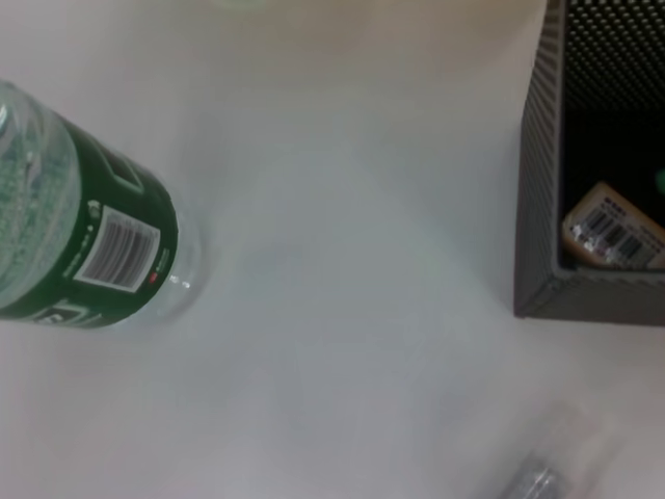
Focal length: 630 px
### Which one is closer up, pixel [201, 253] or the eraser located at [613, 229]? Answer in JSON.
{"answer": "eraser located at [613, 229]"}

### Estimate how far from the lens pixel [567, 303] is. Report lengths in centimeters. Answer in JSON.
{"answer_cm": 15.4}

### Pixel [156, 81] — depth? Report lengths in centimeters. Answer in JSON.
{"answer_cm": 25.3}

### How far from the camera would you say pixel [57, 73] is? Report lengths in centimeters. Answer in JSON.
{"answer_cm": 26.3}

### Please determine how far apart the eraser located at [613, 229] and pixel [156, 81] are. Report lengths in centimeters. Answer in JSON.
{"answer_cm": 17.9}

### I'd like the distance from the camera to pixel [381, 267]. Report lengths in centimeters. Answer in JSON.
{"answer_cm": 22.1}

